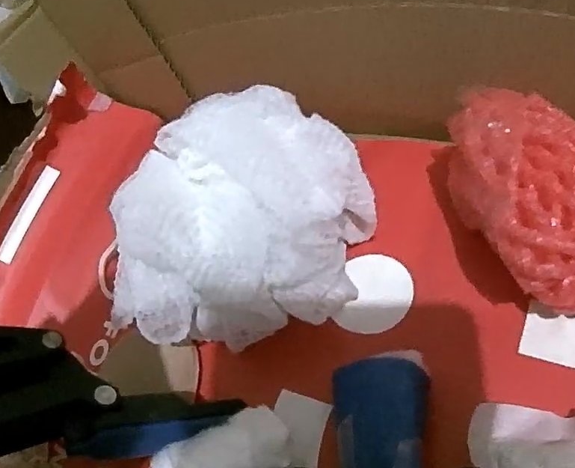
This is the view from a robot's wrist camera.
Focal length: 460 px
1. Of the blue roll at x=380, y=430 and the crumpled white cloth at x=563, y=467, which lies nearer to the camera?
the crumpled white cloth
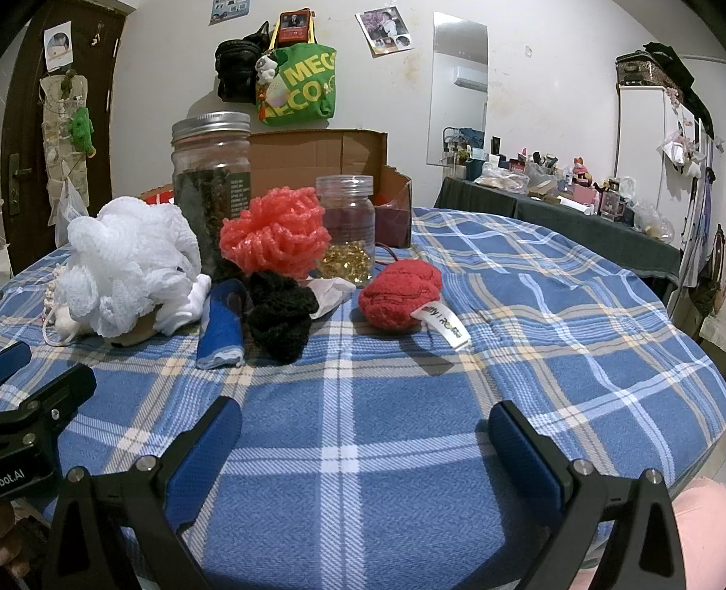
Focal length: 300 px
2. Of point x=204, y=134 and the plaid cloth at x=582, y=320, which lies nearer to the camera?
point x=204, y=134
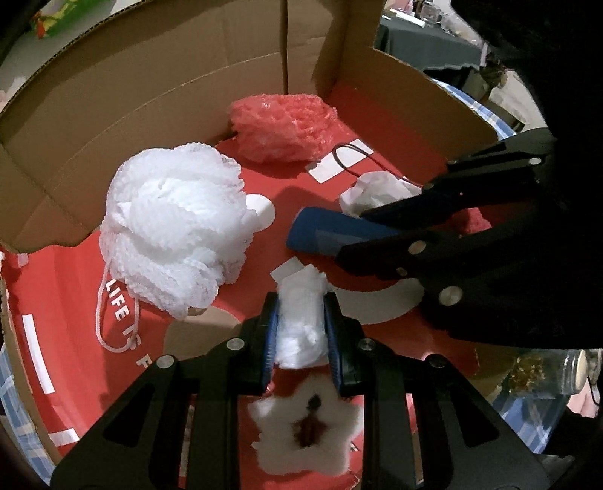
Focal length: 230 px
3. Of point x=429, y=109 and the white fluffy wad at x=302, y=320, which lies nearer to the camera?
the white fluffy wad at x=302, y=320
